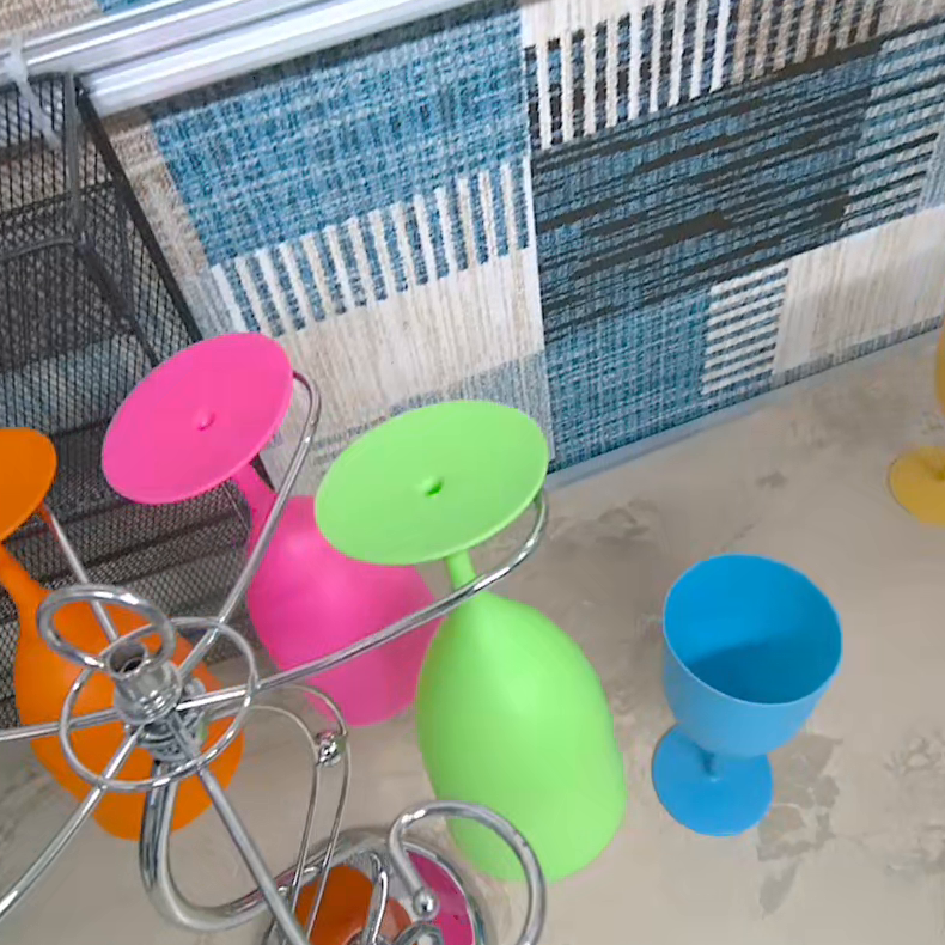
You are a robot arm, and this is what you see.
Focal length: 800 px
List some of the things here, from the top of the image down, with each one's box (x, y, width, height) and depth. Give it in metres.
1. pink plastic wine glass: [102, 334, 335, 390]; 0.291 m
2. green plastic wine glass: [316, 402, 310, 477]; 0.288 m
3. blue plastic goblet: [652, 555, 191, 281]; 0.446 m

